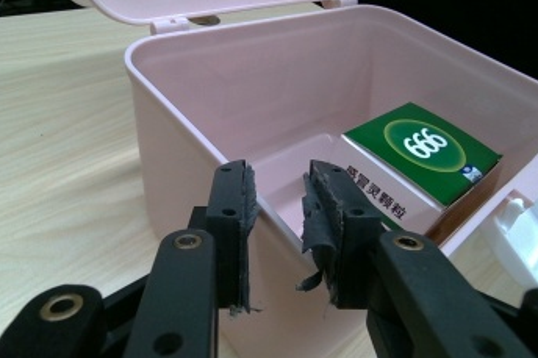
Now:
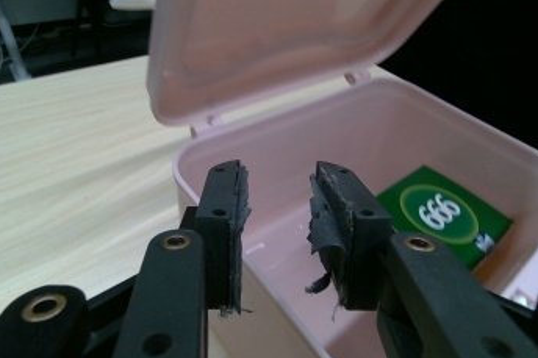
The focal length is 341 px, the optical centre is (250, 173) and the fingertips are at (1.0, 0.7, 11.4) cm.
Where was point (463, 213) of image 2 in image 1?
[450, 145]
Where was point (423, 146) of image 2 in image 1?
[410, 82]
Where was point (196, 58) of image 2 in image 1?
out of view
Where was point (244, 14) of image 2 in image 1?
out of view
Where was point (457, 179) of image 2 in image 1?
[444, 115]
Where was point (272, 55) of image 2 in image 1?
out of view
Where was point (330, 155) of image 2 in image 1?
[310, 89]
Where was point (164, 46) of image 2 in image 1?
out of view
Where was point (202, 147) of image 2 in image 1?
[164, 47]
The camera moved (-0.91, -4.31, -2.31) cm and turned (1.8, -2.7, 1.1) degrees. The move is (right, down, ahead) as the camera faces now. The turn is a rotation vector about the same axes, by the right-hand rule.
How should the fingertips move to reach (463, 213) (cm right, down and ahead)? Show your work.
Match in image 1: (450, 145)
Lens distortion: small
Without the rotation = (450, 145) rotated by (-1.8, 2.7, -1.1) degrees = (471, 151)
Parallax in y = 151 - 213 = -62 px
Pixels from centre = 151 - 173 = -22 px
Depth = (focal length * move down - pixels from centre * move ahead) / parallax = (341 * (-4.31) - (-22) * (-2.31)) / (-62) = (-1469.71 - 50.82) / (-62) = -1520.53 / (-62) = 24.5 cm
Right of the camera ~ 15.5 cm
Down from the camera ~ 2.9 cm
From the fingertips = (right, down, depth) - fingertips = (15.5, 2.9, 24.5) - (1.0, 0.7, 11.4) = (14.5, 2.2, 13.1) cm
Between the fingers? no
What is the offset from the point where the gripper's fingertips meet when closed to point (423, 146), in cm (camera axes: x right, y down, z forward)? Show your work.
Match in image 1: (410, 82)
Lens distortion: small
Without the rotation = (410, 82) rotated by (-1.8, 2.7, -1.1) degrees = (427, 88)
Parallax in y = 88 - 146 = -58 px
Pixels from centre = 88 - 173 = -85 px
Depth = (focal length * move down - pixels from centre * move ahead) / parallax = (341 * (-4.31) - (-85) * (-2.31)) / (-58) = (-1469.71 - 196.35) / (-58) = -1666.06 / (-58) = 28.7 cm
Right of the camera = (x - centre x) * depth / focal length = (423 - 250) * 28.7 / 341 = 14.6 cm
Down from the camera = (y - centre y) * depth / focal length = (146 - 173) * 28.7 / 341 = -2.3 cm
From the fingertips = (right, down, depth) - fingertips = (14.6, -2.3, 28.7) - (1.0, 0.7, 11.4) = (13.6, -3.0, 17.3) cm
Between the fingers? no
